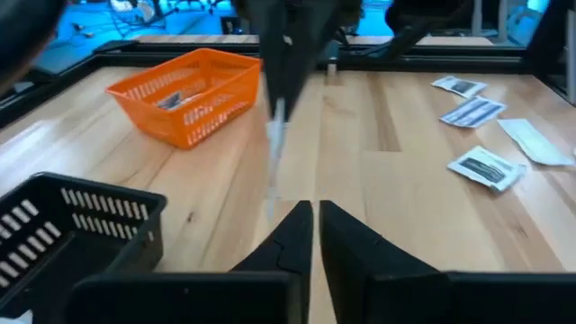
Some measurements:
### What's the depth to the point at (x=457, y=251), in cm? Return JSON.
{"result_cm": 22.1}

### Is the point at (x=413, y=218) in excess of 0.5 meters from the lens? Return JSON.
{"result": false}

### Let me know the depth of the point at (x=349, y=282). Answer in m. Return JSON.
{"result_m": 0.070}

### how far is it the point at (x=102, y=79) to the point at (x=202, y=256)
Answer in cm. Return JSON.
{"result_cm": 43.2}

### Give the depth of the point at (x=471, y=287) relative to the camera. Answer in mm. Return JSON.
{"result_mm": 35}

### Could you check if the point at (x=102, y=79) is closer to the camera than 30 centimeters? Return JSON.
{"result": false}

